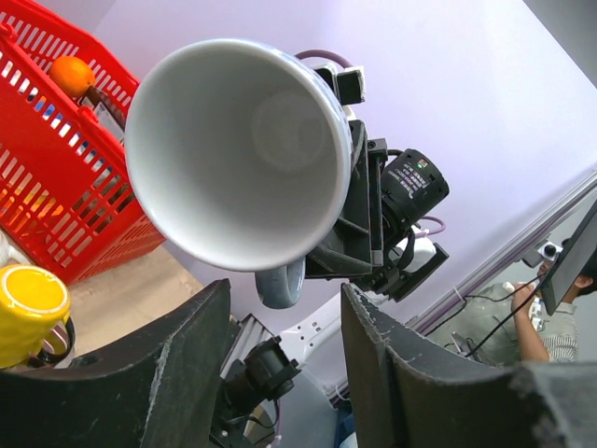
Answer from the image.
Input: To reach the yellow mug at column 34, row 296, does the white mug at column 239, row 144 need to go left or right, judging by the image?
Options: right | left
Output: left
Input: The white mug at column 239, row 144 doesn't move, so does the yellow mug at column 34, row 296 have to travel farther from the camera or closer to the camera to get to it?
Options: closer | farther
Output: closer
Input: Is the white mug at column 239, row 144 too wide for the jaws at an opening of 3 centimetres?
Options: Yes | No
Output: Yes
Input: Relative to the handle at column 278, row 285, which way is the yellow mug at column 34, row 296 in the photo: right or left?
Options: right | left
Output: left
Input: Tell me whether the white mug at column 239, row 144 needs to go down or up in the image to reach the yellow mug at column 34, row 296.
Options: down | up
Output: down
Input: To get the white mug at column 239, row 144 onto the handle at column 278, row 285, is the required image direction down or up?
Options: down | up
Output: down
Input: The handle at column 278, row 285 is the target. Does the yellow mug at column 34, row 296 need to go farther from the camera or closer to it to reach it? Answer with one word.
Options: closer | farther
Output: closer
